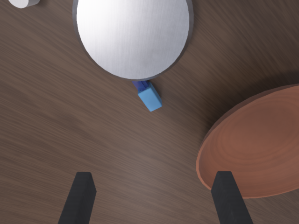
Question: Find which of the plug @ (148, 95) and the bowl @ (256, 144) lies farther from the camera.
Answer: The bowl.

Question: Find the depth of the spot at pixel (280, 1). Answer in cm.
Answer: 15.5 cm.

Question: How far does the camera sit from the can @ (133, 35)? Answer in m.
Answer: 0.133 m.

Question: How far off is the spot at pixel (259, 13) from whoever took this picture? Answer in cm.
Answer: 16.0 cm.

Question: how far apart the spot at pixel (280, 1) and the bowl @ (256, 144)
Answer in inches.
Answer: 6.7 in.

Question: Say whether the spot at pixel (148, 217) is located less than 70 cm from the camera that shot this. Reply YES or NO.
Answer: YES.

